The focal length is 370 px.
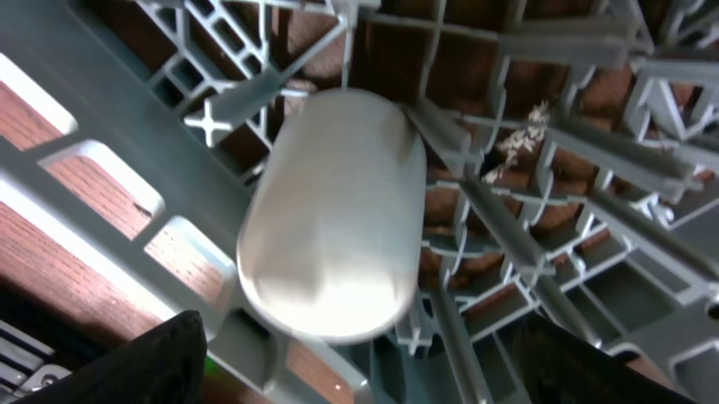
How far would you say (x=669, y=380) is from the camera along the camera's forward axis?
167 mm

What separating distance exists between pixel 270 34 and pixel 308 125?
0.067 meters

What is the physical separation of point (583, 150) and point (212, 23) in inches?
6.92

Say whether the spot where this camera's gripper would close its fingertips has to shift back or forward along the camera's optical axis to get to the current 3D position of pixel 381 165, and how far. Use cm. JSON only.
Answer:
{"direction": "forward", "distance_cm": 2.5}

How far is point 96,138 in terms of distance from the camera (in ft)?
0.441

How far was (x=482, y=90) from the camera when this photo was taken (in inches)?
7.35

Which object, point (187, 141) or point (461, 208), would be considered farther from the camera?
point (461, 208)

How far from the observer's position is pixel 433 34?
17.1cm

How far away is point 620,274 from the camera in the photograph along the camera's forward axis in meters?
0.220

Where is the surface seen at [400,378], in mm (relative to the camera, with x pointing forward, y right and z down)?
(225, 24, 109)

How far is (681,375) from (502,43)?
174 mm

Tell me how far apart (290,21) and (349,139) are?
3.39 inches

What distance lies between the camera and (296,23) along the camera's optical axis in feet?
0.566

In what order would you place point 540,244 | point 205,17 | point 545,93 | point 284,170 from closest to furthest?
point 284,170 → point 205,17 → point 545,93 → point 540,244

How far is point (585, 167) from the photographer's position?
0.675ft

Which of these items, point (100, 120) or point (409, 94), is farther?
point (409, 94)

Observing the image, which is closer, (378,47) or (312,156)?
(312,156)

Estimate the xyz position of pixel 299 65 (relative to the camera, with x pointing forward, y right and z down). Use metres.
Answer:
(0.173, -0.030, -0.065)

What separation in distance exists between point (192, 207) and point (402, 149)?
0.301 feet

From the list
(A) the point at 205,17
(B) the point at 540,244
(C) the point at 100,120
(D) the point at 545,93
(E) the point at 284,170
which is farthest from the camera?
(B) the point at 540,244

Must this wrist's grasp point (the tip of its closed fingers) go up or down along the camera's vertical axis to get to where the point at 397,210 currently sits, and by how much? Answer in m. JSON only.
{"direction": "up", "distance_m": 0.031}

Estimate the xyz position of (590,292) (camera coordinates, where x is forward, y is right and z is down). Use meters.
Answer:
(0.224, 0.141, 0.056)

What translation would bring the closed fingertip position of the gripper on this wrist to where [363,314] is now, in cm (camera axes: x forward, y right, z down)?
(0.9, 0.1, -0.2)

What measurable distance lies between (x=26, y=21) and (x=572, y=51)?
202 mm

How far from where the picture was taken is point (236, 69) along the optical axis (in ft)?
0.580

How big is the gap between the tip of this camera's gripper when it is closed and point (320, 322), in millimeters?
15

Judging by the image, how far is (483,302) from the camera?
0.246 metres
